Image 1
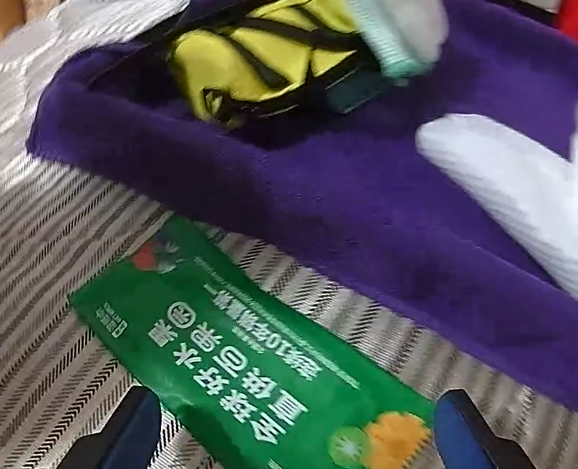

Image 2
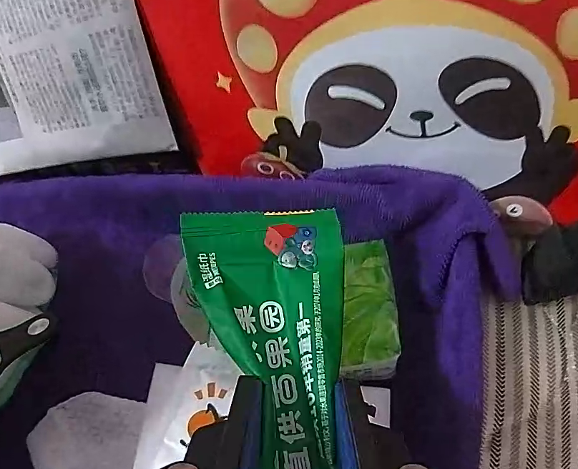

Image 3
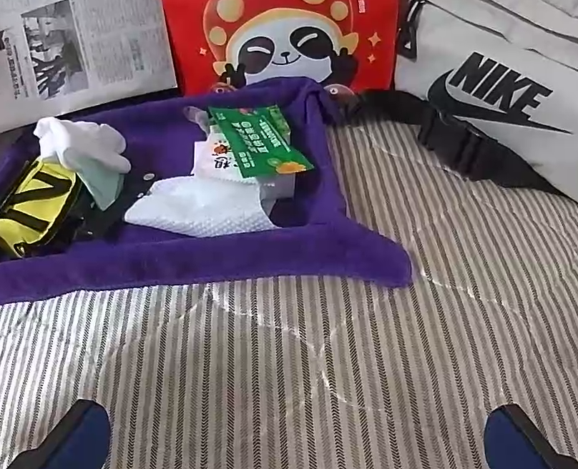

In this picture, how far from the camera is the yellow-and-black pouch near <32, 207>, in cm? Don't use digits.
thirty-four centimetres
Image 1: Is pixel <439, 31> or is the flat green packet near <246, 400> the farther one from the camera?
pixel <439, 31>
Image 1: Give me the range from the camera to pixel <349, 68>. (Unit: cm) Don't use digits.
nineteen centimetres
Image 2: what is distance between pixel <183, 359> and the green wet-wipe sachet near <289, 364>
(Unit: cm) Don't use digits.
eight centimetres
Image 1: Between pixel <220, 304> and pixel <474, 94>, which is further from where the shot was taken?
pixel <474, 94>
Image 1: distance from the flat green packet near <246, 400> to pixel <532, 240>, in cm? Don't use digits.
eleven centimetres
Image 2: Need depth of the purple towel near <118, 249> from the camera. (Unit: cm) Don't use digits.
twenty-two centimetres
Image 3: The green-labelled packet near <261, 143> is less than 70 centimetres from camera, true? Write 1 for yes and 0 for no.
1
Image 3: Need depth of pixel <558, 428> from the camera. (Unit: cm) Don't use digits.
twenty-two centimetres
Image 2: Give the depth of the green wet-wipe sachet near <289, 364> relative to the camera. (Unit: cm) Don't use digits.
twelve centimetres
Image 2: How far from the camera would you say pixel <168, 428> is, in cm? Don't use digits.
twelve centimetres
